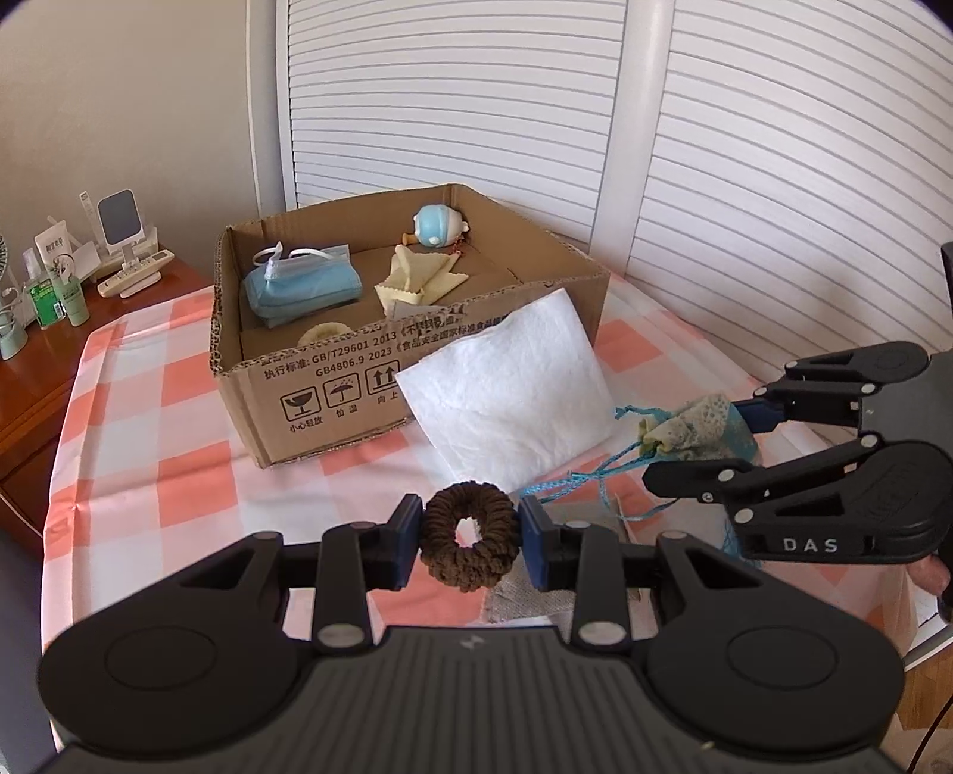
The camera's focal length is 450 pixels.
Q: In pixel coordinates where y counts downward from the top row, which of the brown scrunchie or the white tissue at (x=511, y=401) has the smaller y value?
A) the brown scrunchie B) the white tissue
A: B
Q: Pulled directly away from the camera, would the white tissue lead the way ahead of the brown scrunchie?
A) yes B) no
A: A
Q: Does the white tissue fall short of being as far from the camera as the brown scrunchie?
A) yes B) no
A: B
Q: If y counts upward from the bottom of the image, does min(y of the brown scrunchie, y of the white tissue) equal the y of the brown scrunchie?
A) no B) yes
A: B
